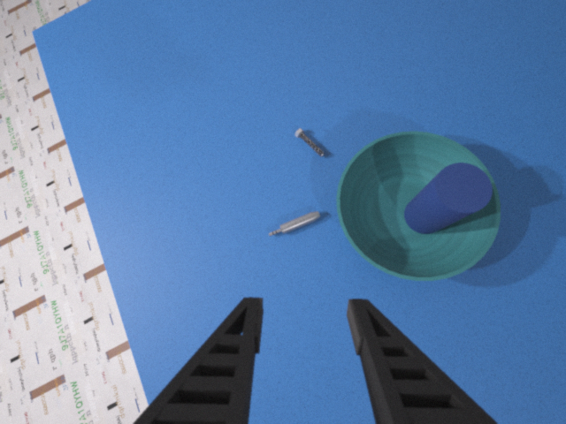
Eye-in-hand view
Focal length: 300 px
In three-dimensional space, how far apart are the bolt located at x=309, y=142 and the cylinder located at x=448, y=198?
15.6 cm
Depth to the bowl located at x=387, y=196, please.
29.7 cm
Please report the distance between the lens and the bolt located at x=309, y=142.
31.9 cm
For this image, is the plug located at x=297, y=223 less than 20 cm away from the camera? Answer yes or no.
no
